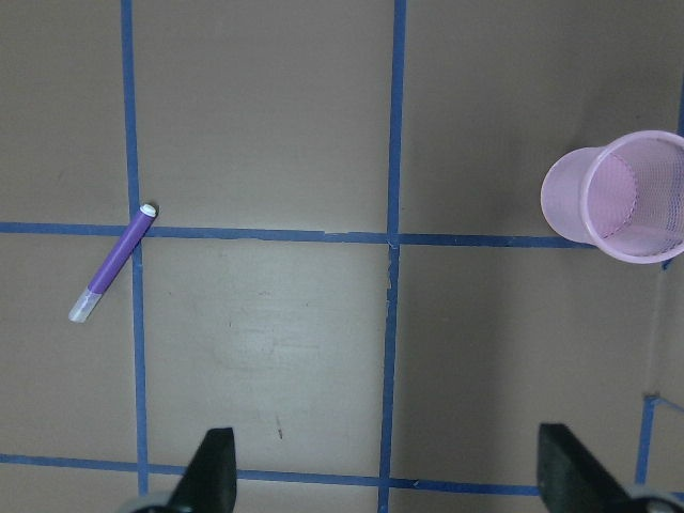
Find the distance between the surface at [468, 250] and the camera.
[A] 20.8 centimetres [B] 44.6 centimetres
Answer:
B
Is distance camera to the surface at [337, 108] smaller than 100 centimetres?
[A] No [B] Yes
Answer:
B
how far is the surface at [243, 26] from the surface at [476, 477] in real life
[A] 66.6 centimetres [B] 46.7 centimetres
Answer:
B
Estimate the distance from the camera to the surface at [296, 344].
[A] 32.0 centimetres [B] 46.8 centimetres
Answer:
B
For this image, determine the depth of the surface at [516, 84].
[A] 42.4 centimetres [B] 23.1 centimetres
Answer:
A
